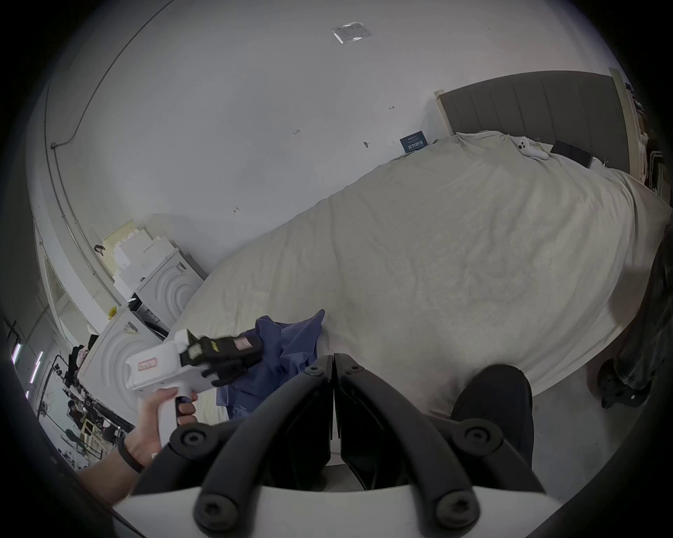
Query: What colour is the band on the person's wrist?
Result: Black
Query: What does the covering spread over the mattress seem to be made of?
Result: It seems to be made of soft, wrinkled fabric.
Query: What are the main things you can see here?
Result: I can see a bed with a headboard, a crumpled cloth, a hand holding a gripper device, white front-loading machines and part of another person's leg.
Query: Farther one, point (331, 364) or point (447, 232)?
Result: Point (447, 232)
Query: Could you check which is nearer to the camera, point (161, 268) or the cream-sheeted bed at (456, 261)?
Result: The cream-sheeted bed at (456, 261)
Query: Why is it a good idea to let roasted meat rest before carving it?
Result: Resting lets the juices settle back into the meat, so less runs out when it is cut.
